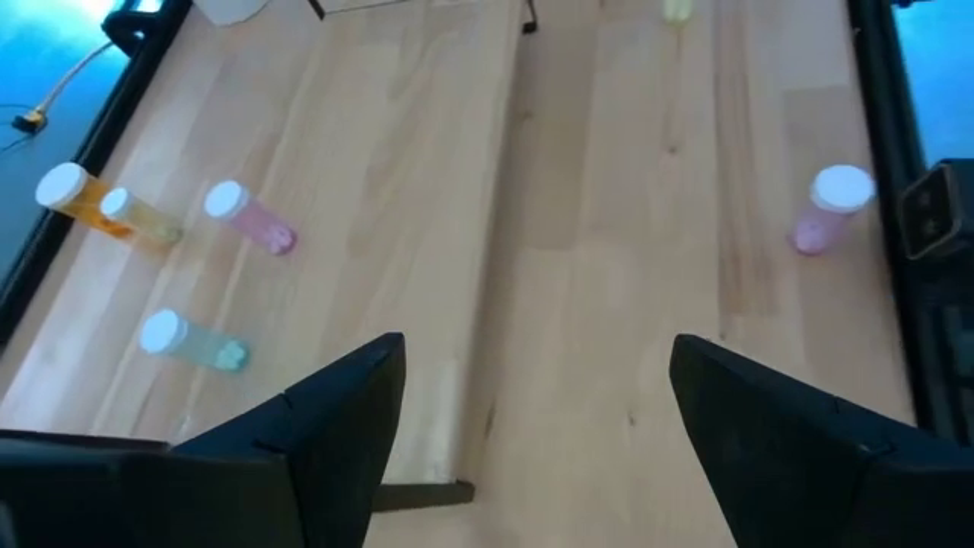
How far should you strafe to line up with the pink bottle seen at 232,206?

left 17.5cm

Q: fingertip offset to the white cap seen at 843,187 in gripper frame?

right 17.7cm, up 1.2cm and forward 16.5cm

Advance the TCP 9cm along its approach direction: would it remain short of the pink bottle seen at 232,206? (Y/N)

Y

